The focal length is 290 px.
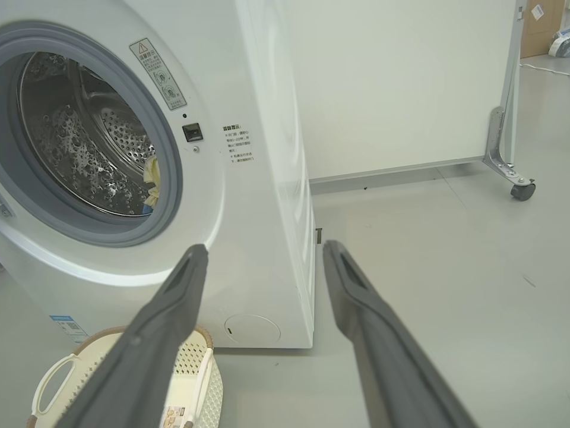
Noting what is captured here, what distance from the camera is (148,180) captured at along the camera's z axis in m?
0.590

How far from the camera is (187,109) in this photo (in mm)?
346

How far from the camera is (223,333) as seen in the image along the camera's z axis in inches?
22.54

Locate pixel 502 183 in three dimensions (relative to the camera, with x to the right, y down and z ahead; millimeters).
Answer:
(722, -102, 1000)

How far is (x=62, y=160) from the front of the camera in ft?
1.787

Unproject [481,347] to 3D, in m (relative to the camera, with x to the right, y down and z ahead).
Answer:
(0.368, 0.251, 0.562)

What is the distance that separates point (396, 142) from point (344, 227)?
1.083 feet

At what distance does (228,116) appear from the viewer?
12.97 inches

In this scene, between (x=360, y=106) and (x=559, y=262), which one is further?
(x=360, y=106)

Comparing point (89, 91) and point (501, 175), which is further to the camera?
point (501, 175)

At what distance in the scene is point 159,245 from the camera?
48.2 centimetres

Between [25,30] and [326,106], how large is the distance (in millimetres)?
746

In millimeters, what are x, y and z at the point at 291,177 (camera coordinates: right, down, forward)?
(10, -61, 486)

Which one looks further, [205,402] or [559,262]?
[559,262]

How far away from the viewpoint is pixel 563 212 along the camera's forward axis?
2.729ft

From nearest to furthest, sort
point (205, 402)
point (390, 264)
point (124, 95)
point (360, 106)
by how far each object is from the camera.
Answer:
point (124, 95), point (205, 402), point (390, 264), point (360, 106)

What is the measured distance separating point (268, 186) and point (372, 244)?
0.565 metres

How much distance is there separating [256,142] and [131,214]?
0.354 metres

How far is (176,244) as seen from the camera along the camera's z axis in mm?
476

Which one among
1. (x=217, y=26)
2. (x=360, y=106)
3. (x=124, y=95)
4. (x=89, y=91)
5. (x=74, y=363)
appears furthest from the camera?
(x=360, y=106)

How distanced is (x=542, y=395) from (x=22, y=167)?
93.5cm

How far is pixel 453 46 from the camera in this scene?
813mm

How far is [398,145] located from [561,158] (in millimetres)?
612
